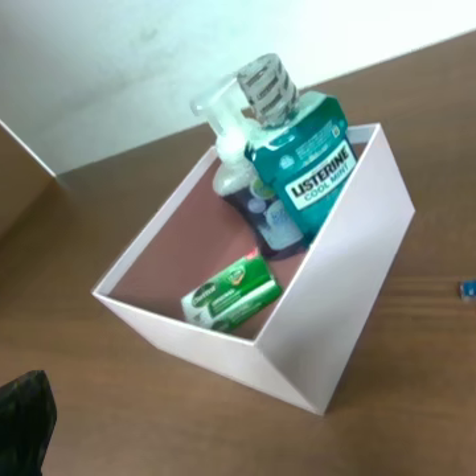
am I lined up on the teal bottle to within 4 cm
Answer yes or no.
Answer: yes
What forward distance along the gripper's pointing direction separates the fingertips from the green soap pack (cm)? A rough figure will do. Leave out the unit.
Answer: 25
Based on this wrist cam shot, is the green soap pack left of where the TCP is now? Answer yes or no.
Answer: yes
